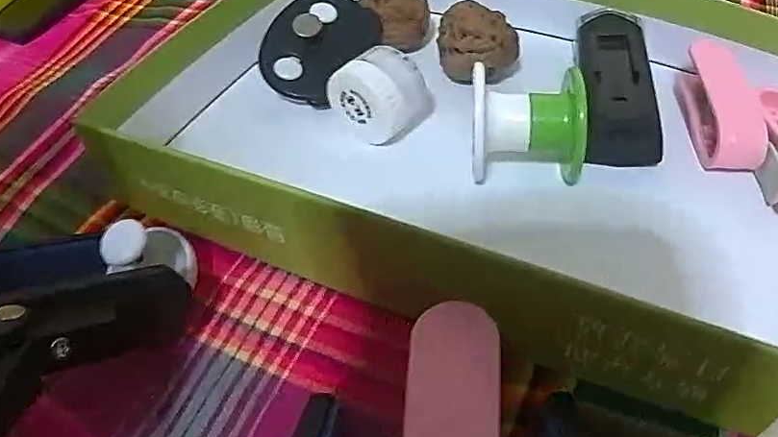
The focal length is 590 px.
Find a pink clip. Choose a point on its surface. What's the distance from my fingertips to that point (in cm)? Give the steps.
Where the fingertips would meet: at (440, 425), depth ~ 12.9 cm
Pink clip: at (450, 425), depth ~ 10.5 cm
Forward = object depth - fingertip depth = 10.5 - 12.9 = -2.4 cm
Right of the fingertips ~ 0.2 cm
Down from the fingertips ~ -0.7 cm
Distance = sqrt(forward**2 + right**2 + down**2) = sqrt((-2.4)**2 + 0.2**2 + (-0.7)**2) = 2.5 cm
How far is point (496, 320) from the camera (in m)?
0.128
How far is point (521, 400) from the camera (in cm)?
13.1
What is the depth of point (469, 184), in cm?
17.4
